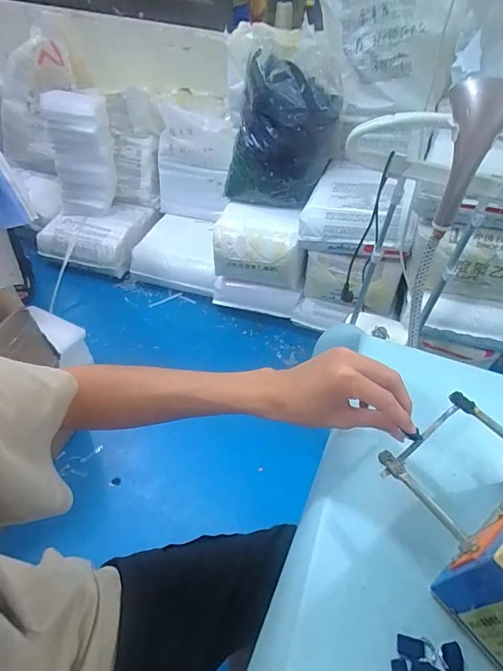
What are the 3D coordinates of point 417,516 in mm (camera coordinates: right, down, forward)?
(167, 181, 395)

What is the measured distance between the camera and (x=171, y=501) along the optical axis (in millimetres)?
1147

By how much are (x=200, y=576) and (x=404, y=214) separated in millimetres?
1050

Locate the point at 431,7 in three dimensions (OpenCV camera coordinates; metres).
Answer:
(0.500, -0.911, 1.094)

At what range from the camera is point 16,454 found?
1.043 ft

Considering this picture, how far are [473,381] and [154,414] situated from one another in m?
0.401

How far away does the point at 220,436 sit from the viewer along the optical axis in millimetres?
1247

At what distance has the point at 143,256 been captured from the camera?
1.680 meters

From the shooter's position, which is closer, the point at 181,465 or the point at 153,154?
the point at 181,465

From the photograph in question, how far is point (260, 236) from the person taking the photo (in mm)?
1359

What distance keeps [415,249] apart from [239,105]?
0.776 metres

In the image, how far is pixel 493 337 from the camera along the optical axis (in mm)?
1237

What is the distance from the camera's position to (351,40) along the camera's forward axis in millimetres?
1234

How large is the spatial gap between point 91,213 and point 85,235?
137 millimetres

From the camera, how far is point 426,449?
1.464 feet

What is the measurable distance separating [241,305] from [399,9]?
41.95 inches

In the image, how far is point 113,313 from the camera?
1684 millimetres

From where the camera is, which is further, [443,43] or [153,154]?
[153,154]

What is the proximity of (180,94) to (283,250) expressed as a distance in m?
0.946

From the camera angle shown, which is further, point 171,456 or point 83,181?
point 83,181

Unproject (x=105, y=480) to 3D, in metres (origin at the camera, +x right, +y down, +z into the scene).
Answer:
(-0.433, 0.430, 1.166)

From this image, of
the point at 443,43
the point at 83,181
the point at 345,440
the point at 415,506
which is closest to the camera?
the point at 415,506

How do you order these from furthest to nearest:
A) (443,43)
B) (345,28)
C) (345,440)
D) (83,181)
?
(83,181)
(345,28)
(443,43)
(345,440)
